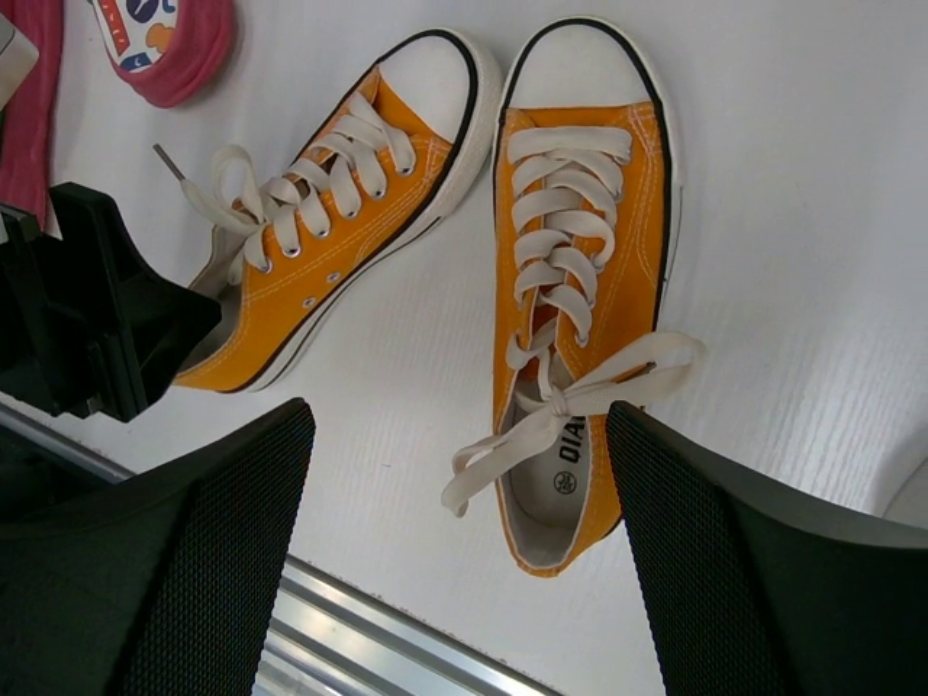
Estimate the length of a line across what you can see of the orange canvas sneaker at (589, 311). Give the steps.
Actual size ≈ 22.9 cm
Edges: (550, 575), (629, 43)
Size in the image = sqrt((629 - 550)^2 + (575 - 43)^2) = 538 px
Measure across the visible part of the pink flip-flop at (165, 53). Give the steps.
Actual size ≈ 7.3 cm
Edges: (109, 53), (228, 53)
Size in the image = 228 - 109 = 119 px
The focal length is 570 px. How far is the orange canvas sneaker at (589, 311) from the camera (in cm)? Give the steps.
Depth = focal length * actual size / size in the image = 570 * 22.9 / 538 = 24.3 cm
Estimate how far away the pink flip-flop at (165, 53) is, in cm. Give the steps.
Depth = focal length * actual size / size in the image = 570 * 7.3 / 119 = 35.0 cm
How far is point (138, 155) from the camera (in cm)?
39.4
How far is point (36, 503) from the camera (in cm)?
39.9
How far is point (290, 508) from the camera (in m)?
0.136
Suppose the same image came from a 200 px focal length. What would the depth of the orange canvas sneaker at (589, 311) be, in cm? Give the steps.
Depth = focal length * actual size / size in the image = 200 * 22.9 / 538 = 8.5 cm
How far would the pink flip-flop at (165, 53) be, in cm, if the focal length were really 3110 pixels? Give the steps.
Depth = focal length * actual size / size in the image = 3110 * 7.3 / 119 = 190.8 cm
